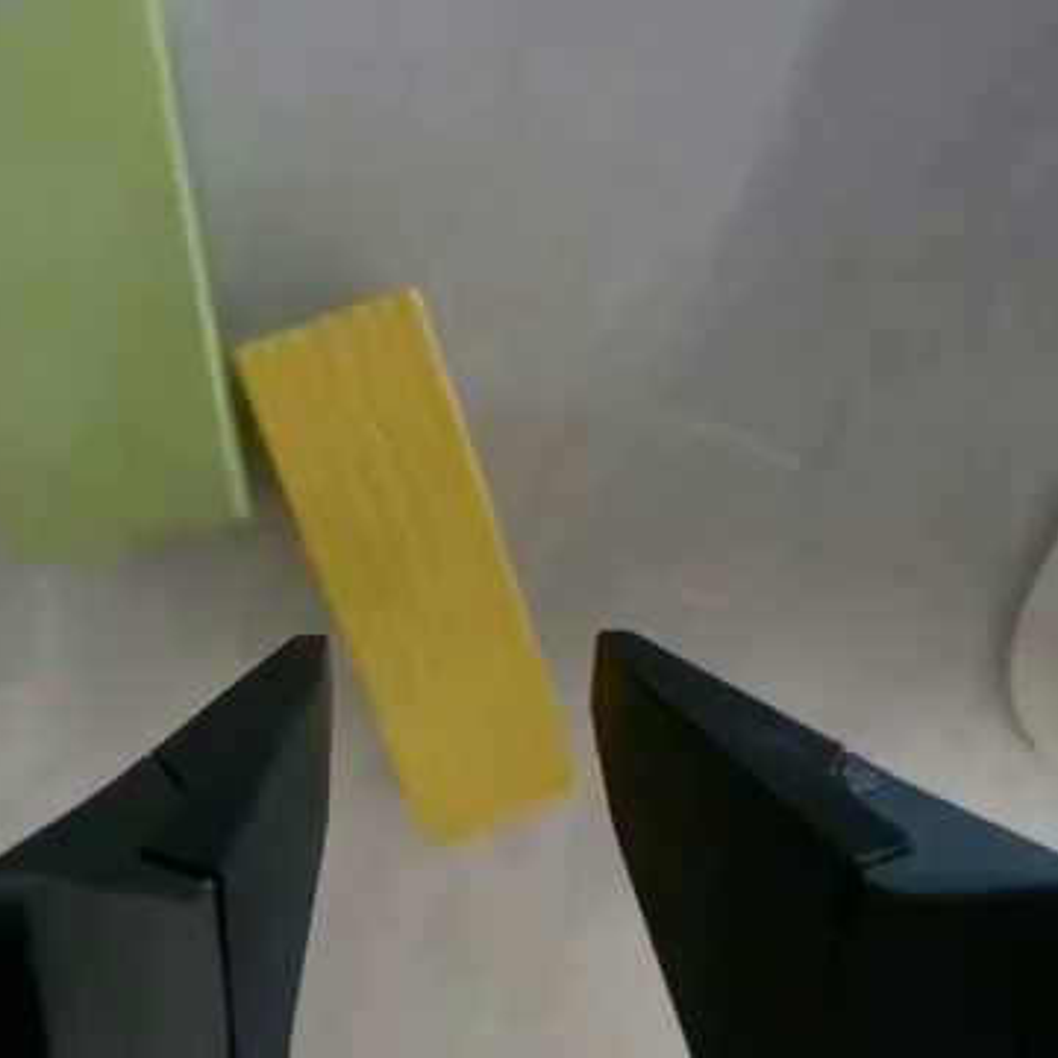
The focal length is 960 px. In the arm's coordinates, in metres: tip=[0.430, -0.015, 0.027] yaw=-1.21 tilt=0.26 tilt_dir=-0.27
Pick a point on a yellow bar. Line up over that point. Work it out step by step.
Yellow bar: at (407, 559)
Where the gripper would land: (471, 669)
Offset right in the picture ≈ -0.008 m
Offset up in the picture ≈ 0.014 m
Picture right, in the arm's axes = (cos(yaw), sin(yaw)) = (cos(-1.21), sin(-1.21)) = (0.353, -0.936)
Picture up, in the arm's axes = (-sin(yaw), cos(yaw)) = (0.936, 0.353)
Move = offset right × picture right + offset up × picture up = -0.008 × (0.353, -0.936) + 0.014 × (0.936, 0.353) = (0.010, 0.012) m
Goal = tip + move = (0.430, -0.015) + (0.010, 0.012) = (0.440, -0.003) m
Length of the move = √(0.010² + 0.012²) = 0.016 m
Already lined up (within 0.02 m)? 0.016 < 0.02, so yes
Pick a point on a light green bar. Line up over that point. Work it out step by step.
Light green bar: at (63, 280)
Where the gripper would land: (471, 669)
Offset right in the picture ≈ -0.046 m
Offset up in the picture ≈ 0.045 m
Picture right, in the arm's axes = (cos(yaw), sin(yaw)) = (cos(-1.21), sin(-1.21)) = (0.353, -0.936)
Picture up, in the arm's axes = (-sin(yaw), cos(yaw)) = (0.936, 0.353)
Move = offset right × picture right + offset up × picture up = -0.046 × (0.353, -0.936) + 0.045 × (0.936, 0.353) = (0.026, 0.059) m
Goal = tip + move = (0.430, -0.015) + (0.026, 0.059) = (0.456, 0.044) m
Length of the move = √(0.026² + 0.059²) = 0.064 m
Already lined up (within 0.02 m)? 0.064 ≥ 0.02, so no
